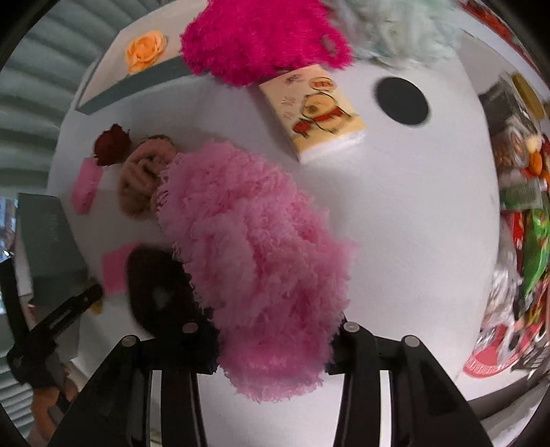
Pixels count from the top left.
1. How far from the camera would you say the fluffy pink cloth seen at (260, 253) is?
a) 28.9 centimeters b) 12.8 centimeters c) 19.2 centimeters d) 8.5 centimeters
d
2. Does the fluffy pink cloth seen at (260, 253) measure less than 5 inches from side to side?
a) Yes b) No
a
